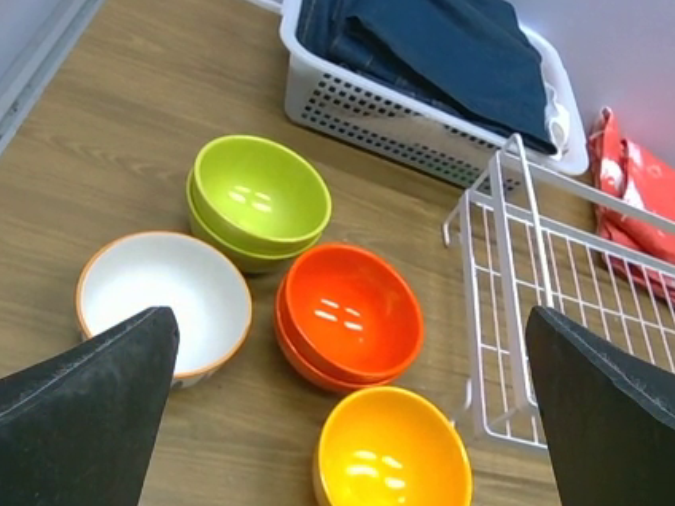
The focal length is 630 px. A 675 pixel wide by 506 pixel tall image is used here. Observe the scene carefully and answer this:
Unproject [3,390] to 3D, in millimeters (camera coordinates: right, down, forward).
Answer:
(-51, 21, 98)

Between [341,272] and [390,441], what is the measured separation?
0.13 meters

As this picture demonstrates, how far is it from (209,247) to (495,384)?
11.12 inches

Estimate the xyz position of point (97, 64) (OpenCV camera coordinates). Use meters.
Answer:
(-0.222, -0.175, 0.588)

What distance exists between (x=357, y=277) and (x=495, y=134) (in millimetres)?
222

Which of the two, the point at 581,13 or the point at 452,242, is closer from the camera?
the point at 452,242

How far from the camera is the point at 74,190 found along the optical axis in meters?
0.50

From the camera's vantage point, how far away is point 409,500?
0.43 metres

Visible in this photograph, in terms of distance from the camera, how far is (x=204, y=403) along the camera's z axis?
17.33 inches

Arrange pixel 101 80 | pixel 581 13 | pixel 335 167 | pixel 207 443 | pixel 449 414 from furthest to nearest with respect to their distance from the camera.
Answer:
pixel 581 13, pixel 335 167, pixel 101 80, pixel 449 414, pixel 207 443

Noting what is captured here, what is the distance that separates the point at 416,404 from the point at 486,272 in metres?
0.23

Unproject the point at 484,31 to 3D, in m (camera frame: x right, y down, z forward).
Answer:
(0.167, -0.251, 0.691)

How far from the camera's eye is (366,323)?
1.586 ft

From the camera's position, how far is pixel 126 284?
43.1cm

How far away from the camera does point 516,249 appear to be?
675 millimetres

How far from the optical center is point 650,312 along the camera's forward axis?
71.2 cm

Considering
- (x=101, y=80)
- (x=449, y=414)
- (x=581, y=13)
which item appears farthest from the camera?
(x=581, y=13)

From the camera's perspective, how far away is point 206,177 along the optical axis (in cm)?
48.3

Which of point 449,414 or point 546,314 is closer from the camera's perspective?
point 546,314

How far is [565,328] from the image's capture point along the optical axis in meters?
0.12

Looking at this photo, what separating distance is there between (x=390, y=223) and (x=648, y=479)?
0.54m

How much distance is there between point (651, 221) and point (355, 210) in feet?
1.02

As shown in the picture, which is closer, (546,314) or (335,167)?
(546,314)
